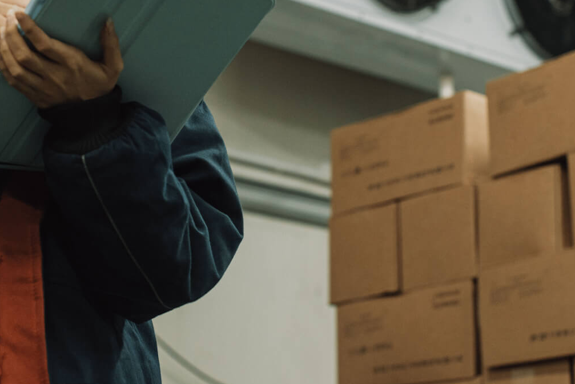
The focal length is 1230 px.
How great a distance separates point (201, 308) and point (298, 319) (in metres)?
0.33

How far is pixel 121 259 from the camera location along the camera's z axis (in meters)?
0.94

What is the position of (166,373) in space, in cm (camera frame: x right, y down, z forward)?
(-30, 45, 305)

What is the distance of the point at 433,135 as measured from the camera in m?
2.68

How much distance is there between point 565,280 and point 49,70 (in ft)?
5.25

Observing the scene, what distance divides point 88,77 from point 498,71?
8.34 feet

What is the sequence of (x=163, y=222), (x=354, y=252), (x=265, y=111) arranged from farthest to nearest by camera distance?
1. (x=265, y=111)
2. (x=354, y=252)
3. (x=163, y=222)

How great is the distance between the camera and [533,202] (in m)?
2.40

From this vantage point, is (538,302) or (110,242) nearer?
(110,242)

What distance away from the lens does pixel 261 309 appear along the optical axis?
3.31 m

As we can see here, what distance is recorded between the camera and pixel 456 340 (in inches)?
98.4

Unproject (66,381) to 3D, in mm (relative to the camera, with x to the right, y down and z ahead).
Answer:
(-167, 143, 932)

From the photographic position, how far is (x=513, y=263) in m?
2.40

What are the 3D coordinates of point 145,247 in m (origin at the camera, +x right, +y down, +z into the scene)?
(-0.11, 0.04, 0.93)

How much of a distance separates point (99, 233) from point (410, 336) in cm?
175

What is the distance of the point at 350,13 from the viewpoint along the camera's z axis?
2923mm

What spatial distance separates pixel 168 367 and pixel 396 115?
2.83 feet

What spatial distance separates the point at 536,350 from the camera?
2.32 m

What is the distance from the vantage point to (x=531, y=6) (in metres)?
3.30

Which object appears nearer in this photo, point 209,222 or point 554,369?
point 209,222

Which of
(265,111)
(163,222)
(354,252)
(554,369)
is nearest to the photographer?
(163,222)

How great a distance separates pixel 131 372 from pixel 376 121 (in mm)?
1893

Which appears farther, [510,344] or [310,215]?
[310,215]
